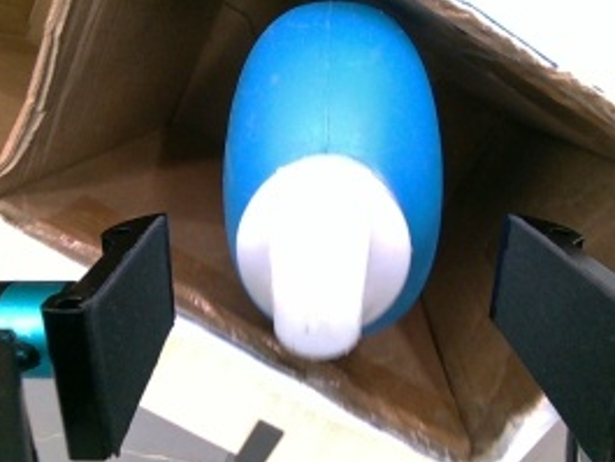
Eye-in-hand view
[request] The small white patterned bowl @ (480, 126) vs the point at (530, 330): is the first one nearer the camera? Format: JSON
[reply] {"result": null}
